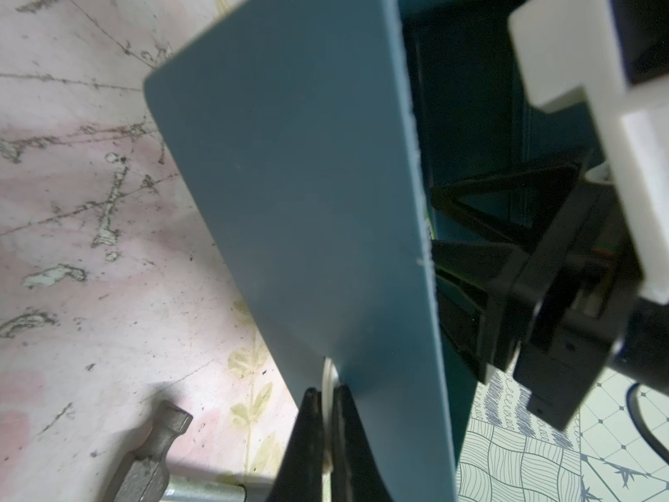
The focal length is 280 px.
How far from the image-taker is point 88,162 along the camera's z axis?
0.114 metres

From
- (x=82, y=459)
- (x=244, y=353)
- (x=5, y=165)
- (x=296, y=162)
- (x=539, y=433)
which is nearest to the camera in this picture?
(x=296, y=162)

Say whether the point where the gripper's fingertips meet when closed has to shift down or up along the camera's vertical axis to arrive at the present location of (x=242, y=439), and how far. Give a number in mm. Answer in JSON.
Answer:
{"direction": "down", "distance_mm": 69}

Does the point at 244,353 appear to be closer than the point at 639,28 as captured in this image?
No

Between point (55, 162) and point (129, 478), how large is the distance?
126 mm

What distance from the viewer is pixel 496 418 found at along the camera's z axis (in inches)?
23.32

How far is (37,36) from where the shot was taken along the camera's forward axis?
0.328ft

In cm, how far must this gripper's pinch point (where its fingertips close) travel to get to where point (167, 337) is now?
9.7

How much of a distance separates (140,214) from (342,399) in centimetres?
12.0

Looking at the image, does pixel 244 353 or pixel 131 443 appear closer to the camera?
pixel 131 443

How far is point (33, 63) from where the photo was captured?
0.099 metres

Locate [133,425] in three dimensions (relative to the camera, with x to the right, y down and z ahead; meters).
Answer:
(-0.095, 0.077, 0.132)

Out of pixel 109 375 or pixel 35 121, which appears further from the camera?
pixel 109 375

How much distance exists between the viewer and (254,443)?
0.197 meters

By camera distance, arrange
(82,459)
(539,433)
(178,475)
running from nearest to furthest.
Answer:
(82,459) < (178,475) < (539,433)

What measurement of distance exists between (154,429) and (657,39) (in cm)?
21.3

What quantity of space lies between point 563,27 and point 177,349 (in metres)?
0.192

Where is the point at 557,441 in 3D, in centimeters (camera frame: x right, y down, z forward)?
(41.3, 33.0, 53.8)

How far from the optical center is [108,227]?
0.121m

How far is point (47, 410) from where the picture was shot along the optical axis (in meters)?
0.106

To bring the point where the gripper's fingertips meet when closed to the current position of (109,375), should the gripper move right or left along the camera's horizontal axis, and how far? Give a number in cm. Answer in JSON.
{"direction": "left", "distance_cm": 9.7}

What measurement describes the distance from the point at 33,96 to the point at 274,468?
24.7 cm

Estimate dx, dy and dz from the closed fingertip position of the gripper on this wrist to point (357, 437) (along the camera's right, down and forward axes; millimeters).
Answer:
(8, -4, -23)

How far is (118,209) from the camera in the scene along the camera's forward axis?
0.406ft

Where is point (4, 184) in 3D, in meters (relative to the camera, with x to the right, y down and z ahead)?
(-0.116, -0.022, 0.095)

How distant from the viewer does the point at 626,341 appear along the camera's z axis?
4.25 inches

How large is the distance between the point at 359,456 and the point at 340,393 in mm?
23
